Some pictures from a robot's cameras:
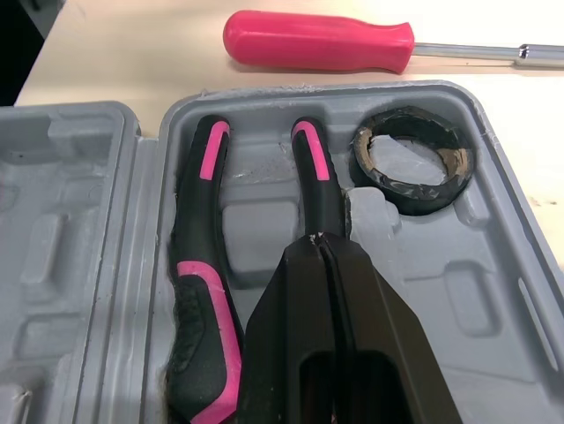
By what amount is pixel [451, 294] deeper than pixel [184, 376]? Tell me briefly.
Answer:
Pixel [451, 294] is farther by 3.2 cm.
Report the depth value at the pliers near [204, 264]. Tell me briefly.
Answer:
About 10.6 cm.
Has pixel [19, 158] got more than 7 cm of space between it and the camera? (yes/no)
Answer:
Yes.
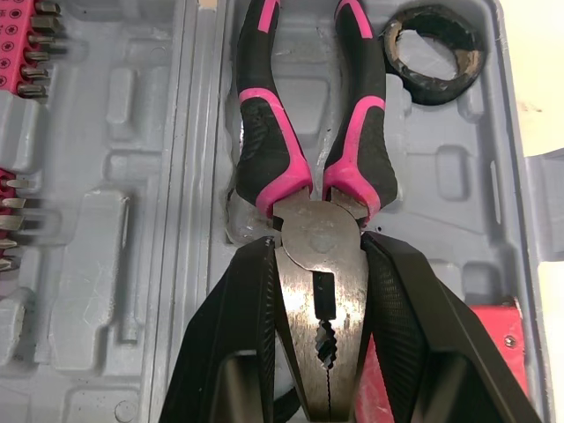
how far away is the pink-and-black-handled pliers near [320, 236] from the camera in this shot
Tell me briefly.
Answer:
Roughly 9.0 cm from the viewpoint.
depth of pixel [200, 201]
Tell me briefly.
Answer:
Maybe 13.0 cm.
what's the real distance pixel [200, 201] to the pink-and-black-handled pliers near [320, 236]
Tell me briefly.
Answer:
I get 5.8 cm.
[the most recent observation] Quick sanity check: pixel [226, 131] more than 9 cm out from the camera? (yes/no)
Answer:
Yes.
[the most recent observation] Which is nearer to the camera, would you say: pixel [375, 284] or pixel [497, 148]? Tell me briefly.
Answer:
Closer: pixel [375, 284]
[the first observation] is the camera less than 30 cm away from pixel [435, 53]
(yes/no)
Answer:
Yes.
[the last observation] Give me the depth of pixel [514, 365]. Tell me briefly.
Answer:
It's 10.8 cm away.
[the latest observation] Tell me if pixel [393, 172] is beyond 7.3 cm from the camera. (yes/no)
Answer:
Yes.
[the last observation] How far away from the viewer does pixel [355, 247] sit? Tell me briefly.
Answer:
Its depth is about 8.8 cm.
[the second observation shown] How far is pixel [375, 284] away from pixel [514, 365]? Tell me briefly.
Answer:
6.7 cm
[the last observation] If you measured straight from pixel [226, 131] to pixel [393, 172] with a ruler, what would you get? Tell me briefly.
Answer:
That's roughly 6.6 cm.
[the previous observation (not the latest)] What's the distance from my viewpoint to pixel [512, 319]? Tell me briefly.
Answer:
It's 11.4 cm away.
